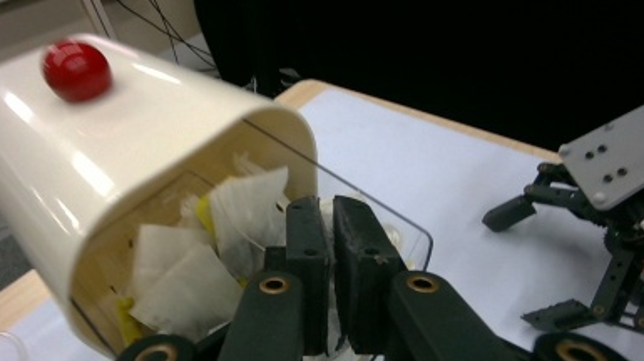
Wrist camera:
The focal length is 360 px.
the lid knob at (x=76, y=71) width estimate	2.5 centimetres
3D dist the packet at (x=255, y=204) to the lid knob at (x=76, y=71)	9.2 centimetres
